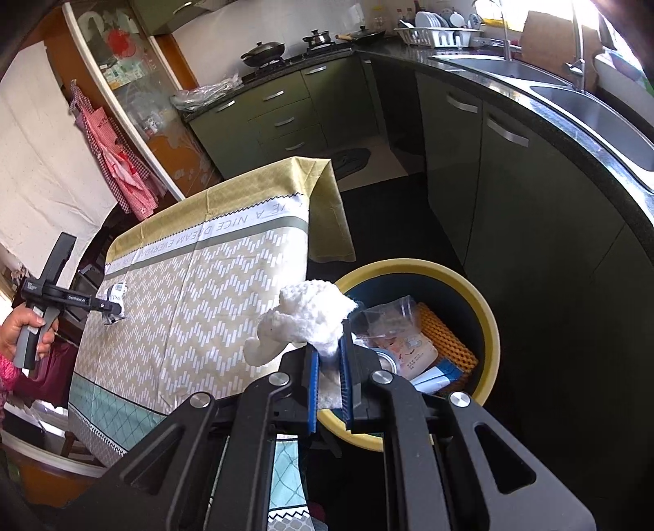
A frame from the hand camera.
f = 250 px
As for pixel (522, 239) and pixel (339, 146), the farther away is pixel (339, 146).
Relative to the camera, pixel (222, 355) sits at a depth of 257 mm.
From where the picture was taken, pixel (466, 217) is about 737 mm away.
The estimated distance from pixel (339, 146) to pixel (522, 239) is 1606 mm.
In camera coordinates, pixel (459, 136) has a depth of 567 mm.
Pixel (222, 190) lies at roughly 445 mm from the camera.
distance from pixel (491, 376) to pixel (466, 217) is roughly 681 mm
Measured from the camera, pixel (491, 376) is 197 mm away.
